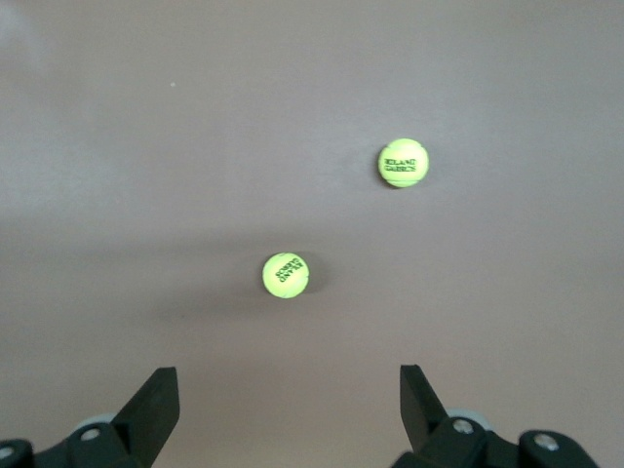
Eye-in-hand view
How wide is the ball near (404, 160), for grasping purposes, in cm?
about 7 cm
